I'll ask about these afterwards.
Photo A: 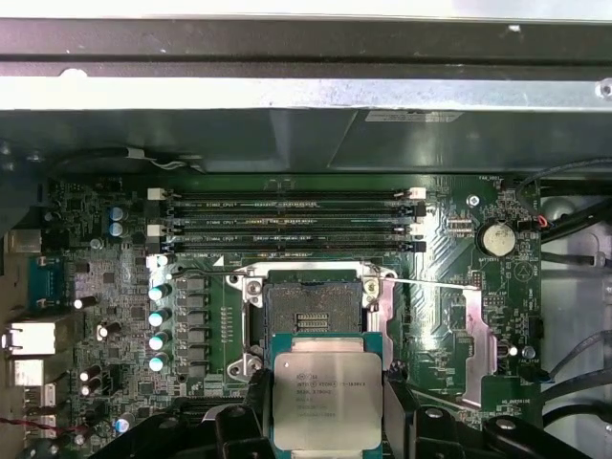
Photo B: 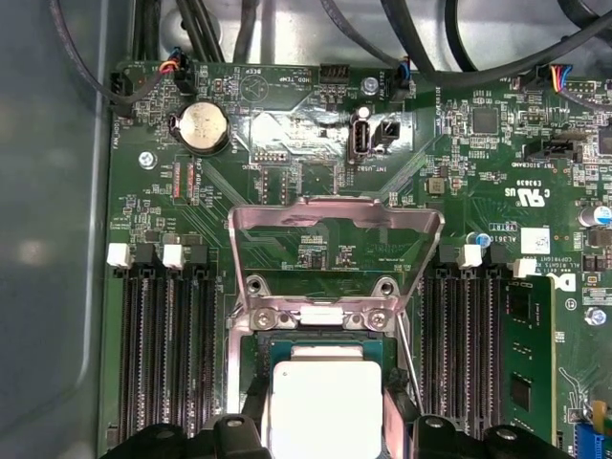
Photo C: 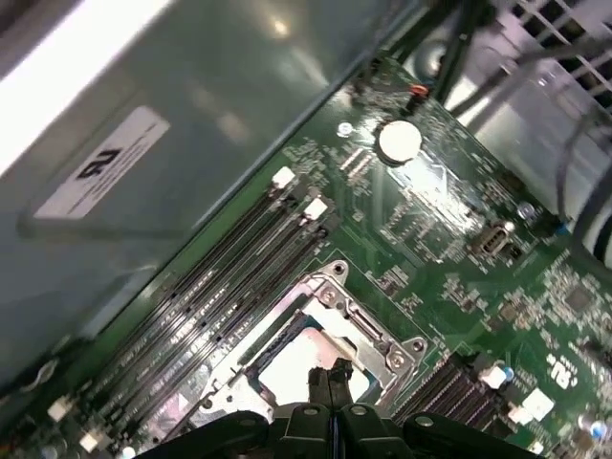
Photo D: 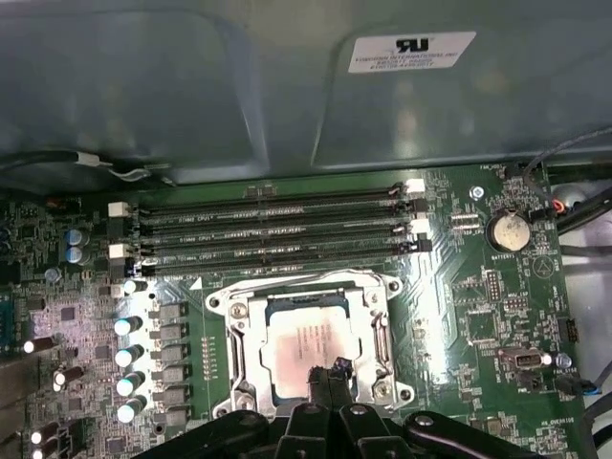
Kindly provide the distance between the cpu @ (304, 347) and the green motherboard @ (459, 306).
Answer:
approximately 8.7 cm
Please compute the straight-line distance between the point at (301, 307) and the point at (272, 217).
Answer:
approximately 5.0 cm
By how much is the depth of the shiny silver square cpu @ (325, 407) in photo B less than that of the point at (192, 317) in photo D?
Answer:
6.4 cm
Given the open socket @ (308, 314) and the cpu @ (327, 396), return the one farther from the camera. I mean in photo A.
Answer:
the open socket
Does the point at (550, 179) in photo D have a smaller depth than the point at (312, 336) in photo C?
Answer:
no
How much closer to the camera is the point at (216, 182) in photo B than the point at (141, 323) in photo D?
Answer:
3.4 cm
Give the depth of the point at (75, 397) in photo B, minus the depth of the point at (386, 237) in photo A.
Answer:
-8.7 cm
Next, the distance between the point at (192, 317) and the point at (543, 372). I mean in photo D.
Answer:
approximately 19.1 cm
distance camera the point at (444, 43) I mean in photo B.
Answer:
approximately 18.3 cm
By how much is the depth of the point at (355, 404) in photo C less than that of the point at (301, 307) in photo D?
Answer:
7.4 cm
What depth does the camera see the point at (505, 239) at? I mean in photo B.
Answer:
approximately 16.6 cm
